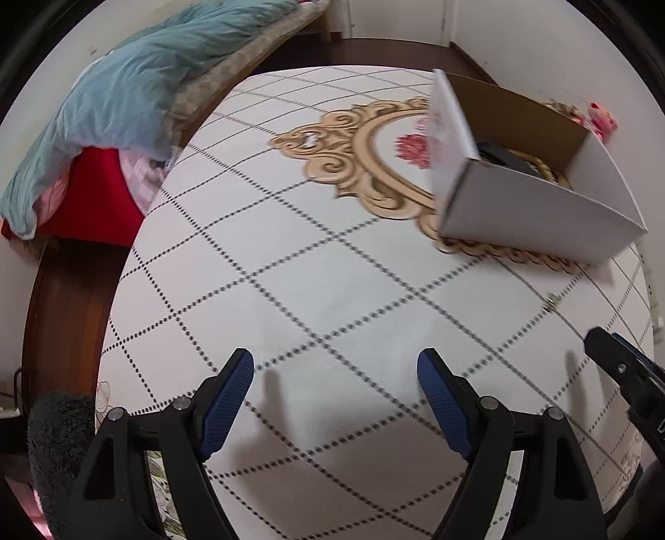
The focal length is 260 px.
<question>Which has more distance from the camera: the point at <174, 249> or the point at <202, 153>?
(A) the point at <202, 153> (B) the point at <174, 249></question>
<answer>(A)</answer>
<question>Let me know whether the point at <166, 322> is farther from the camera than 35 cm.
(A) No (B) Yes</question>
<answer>(A)</answer>
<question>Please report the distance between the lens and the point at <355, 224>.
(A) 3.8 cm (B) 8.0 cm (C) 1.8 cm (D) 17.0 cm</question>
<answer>(D)</answer>
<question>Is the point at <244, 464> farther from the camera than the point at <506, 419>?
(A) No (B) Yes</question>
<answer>(B)</answer>
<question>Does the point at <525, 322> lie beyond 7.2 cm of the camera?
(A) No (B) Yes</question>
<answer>(B)</answer>
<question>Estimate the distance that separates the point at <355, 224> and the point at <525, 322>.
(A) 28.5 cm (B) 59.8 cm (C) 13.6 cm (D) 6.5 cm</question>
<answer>(C)</answer>
